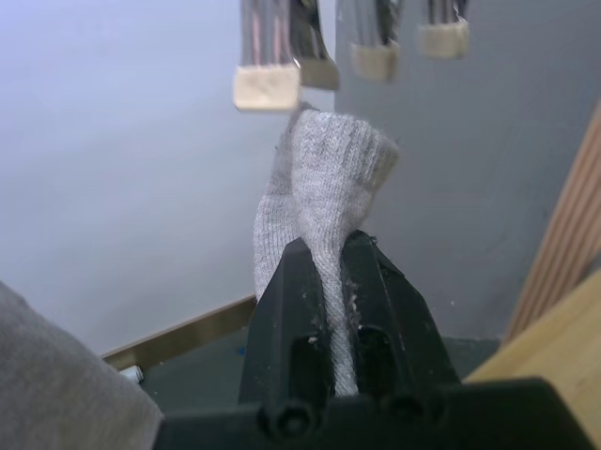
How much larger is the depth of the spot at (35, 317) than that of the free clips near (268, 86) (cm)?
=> ~2.9 cm.
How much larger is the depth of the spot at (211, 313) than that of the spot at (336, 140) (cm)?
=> ~90.2 cm.
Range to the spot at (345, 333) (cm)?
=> ~7.4 cm.
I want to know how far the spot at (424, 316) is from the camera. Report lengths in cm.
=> ~6.8 cm.
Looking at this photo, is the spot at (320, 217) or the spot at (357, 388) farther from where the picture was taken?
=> The spot at (320, 217).
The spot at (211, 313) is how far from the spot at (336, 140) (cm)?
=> ~97.4 cm.
